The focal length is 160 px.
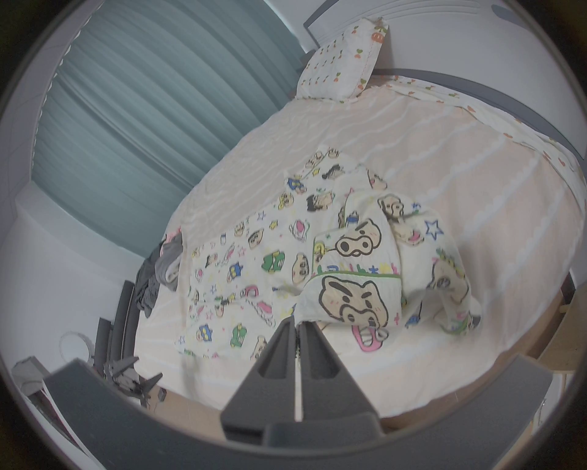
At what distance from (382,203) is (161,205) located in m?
2.10

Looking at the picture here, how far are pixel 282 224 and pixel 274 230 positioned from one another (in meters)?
0.02

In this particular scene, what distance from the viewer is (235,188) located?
1.956 ft

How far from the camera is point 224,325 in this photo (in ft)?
0.88

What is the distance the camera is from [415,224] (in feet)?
0.57

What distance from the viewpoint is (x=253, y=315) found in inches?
9.63

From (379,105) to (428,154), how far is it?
0.945 ft

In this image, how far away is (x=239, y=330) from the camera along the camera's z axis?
24.5 centimetres

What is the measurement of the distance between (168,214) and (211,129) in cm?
112.1

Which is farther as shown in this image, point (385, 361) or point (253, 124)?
point (253, 124)

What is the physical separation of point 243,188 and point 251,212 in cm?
17.1

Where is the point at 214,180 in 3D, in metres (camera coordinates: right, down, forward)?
(-0.500, -0.346, 0.909)

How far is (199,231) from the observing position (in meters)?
0.60

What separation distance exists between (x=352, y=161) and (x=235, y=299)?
1.135 feet

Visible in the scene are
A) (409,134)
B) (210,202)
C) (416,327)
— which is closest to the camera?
(416,327)

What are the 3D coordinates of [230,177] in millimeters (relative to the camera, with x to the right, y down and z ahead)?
(-309, -281, 717)

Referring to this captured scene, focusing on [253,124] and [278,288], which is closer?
[278,288]

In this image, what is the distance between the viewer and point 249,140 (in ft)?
3.03

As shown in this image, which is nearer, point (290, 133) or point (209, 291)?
point (209, 291)

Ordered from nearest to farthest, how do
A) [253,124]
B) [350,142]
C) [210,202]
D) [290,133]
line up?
1. [350,142]
2. [290,133]
3. [210,202]
4. [253,124]

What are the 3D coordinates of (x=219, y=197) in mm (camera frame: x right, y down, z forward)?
(-333, -170, 662)

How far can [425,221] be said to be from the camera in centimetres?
16.3

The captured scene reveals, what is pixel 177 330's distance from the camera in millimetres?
379
